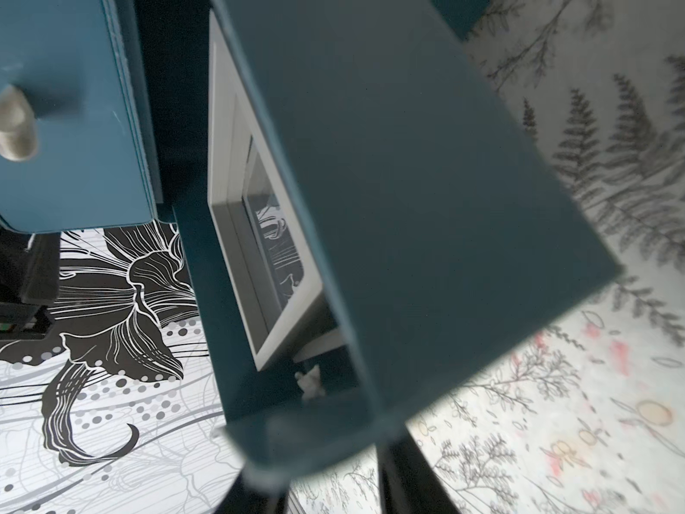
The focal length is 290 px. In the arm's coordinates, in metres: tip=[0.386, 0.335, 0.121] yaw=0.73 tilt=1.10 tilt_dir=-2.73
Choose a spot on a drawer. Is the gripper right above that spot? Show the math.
Drawer: pixel (46, 47)
Spot straight below the gripper: (523, 350)
Error right in the image ≈ -0.074 m
Error up in the image ≈ 0.116 m
Image right, in the arm's axes = (cos(yaw), sin(yaw)) = (cos(0.73), sin(0.73)) = (0.745, 0.667)
Image up, in the arm's axes = (-sin(yaw), cos(yaw)) = (-0.667, 0.745)
Move = error right × image right + error up × image up = -0.074 × (0.745, 0.667) + 0.116 × (-0.667, 0.745) = (-0.133, 0.037) m
Goal = tip + move = (0.386, 0.335) + (-0.133, 0.037) = (0.253, 0.372) m
Length of the move = √((-0.133)² + 0.037²) = 0.138 m
Lined up (within 0.02 m)? 0.138 ≥ 0.02, so no
